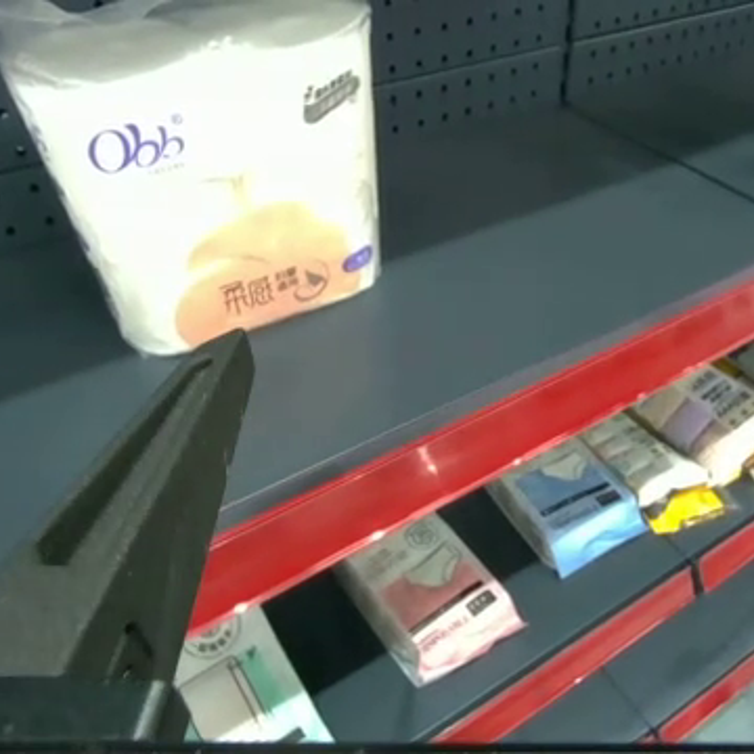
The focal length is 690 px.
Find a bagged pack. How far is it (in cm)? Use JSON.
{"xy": [191, 101], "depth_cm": 31.7}
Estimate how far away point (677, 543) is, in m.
0.791
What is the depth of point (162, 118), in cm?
31.5
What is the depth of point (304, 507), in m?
0.337
